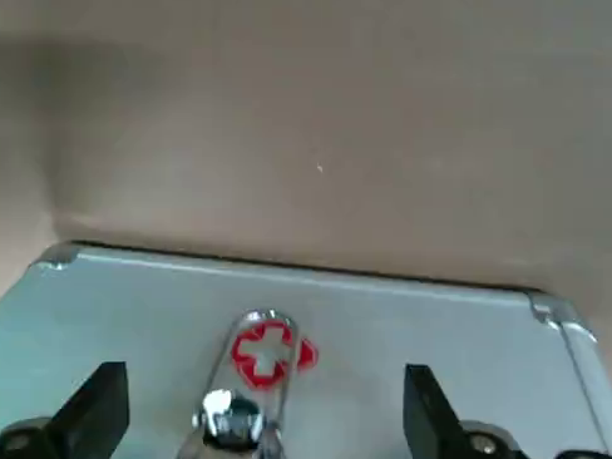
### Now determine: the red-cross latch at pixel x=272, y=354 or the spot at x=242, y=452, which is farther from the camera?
the red-cross latch at pixel x=272, y=354

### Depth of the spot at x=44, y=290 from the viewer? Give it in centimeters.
20.5 centimeters

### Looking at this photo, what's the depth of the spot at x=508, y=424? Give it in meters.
0.154 meters

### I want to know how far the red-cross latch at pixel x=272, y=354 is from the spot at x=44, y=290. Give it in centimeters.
10.6 centimeters

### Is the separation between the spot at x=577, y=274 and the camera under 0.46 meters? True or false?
true

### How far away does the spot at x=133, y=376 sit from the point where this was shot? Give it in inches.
6.7 inches

